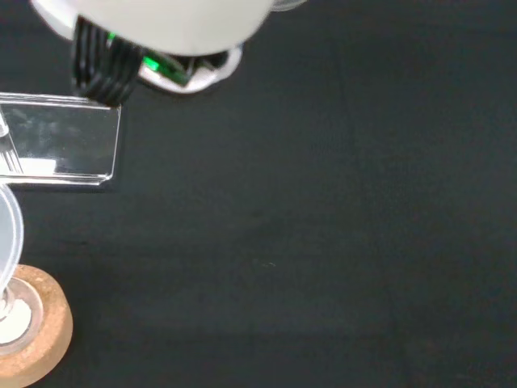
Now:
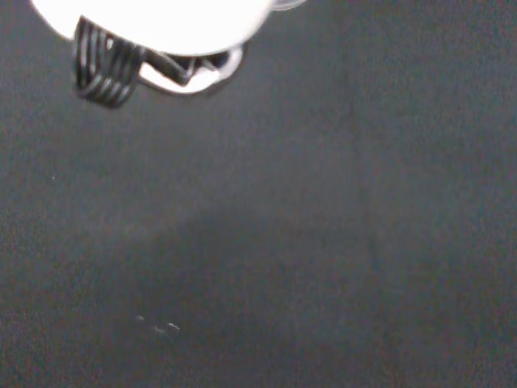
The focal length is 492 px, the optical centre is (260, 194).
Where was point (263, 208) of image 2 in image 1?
[315, 208]
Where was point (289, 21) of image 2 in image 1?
[321, 111]
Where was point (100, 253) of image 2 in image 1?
[233, 228]
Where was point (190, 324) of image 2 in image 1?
[283, 262]
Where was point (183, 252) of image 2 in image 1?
[276, 229]
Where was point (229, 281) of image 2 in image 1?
[301, 243]
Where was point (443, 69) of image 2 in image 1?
[410, 136]
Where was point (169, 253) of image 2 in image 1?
[268, 229]
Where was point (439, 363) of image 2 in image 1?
[414, 283]
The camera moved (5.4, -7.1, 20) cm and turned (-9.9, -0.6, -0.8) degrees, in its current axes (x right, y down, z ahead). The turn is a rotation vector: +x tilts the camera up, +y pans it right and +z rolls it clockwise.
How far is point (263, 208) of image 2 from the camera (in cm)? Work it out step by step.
Match in image 1: (315, 208)
Lens distortion: small
Corrected for the turn = (315, 208) rotated by (9.9, 0.6, 0.8) degrees = (321, 123)
Shift in y = 123 − 208 = -85 px
Pixels from centre = 123 − 194 = -71 px
Depth = (focal length × move down − pixels from centre × move ahead) ÷ shift = (492 × (-7.1) − (-71) × 20) ÷ (-85) = (-3493.2 − (-1420)) ÷ (-85) = -2073.2 ÷ (-85) = 24.4 cm
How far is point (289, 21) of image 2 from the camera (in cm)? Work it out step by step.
Match in image 1: (321, 111)
Lens distortion: small
Corrected for the turn = (321, 111) rotated by (9.9, 0.6, 0.8) degrees = (331, 21)
Shift in x = 331 − 289 = 42 px
Pixels from centre = 331 − 260 = 71 px
Depth = (focal length × move right − pixels from centre × move ahead) ÷ shift = (492 × 5.4 − 71 × 20) ÷ 42 = (2656.8 − 1420) ÷ 42 = 1236.8 ÷ 42 = 29.4 cm
